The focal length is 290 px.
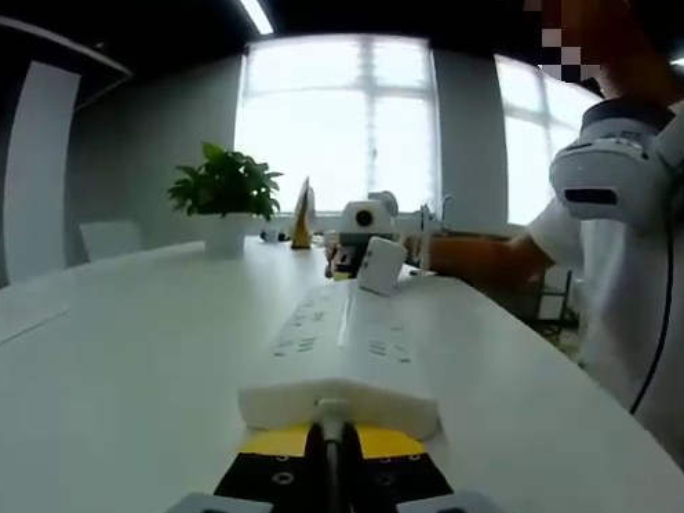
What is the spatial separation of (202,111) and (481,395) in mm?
2887

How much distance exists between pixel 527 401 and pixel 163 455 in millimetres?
201

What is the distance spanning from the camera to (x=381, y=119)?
233.0 cm

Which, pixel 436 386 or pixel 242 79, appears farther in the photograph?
pixel 242 79

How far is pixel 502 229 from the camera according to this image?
227.9 centimetres

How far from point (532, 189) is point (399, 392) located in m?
2.83

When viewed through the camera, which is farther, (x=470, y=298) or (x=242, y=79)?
(x=242, y=79)

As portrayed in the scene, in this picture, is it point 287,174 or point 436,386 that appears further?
point 287,174

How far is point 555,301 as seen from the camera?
230.0 cm

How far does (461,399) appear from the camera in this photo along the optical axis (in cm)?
14.8

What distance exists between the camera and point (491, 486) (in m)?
0.08

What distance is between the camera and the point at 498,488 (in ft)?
0.26

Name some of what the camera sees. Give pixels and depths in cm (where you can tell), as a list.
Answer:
- potted plant (225,186): 82.8 cm
- white charger (379,265): 35.0 cm
- white desk (79,400)
- long white power strip (341,331): 15.4 cm
- headset (617,173)

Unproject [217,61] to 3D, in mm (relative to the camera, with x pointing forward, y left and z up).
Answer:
(2190, 1150, 1941)

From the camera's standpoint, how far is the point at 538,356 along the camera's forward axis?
0.19m

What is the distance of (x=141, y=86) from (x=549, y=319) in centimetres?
482.3

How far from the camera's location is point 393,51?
7.307 ft

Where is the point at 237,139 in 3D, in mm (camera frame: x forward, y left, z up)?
(2319, 890, 1045)
